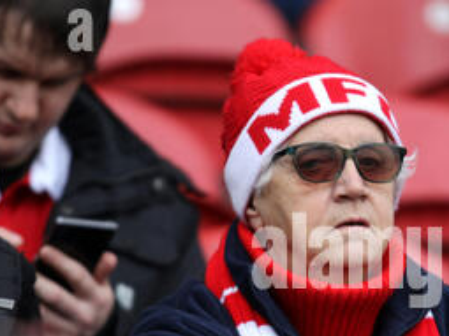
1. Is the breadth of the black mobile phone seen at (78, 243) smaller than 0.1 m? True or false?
True.
